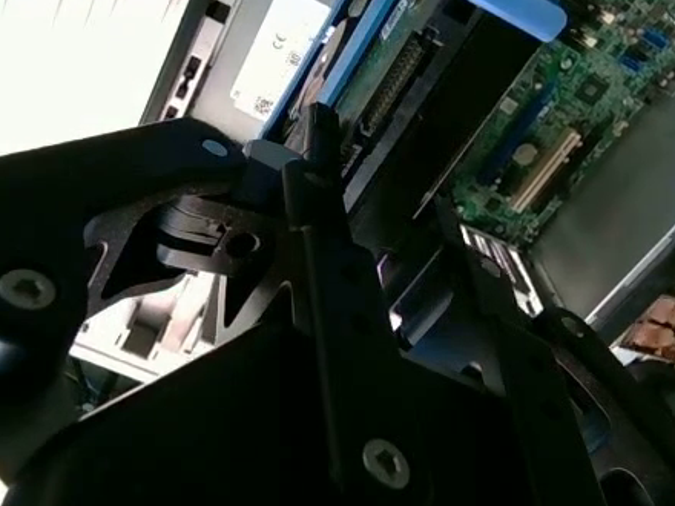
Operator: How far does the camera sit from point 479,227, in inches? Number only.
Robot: 22.4
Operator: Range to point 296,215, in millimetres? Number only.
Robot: 107
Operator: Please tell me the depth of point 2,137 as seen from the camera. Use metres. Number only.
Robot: 0.539
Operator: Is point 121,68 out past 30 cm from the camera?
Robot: yes
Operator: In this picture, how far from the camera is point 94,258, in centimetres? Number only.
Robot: 8.9
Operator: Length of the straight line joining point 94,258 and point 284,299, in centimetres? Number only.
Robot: 2.9
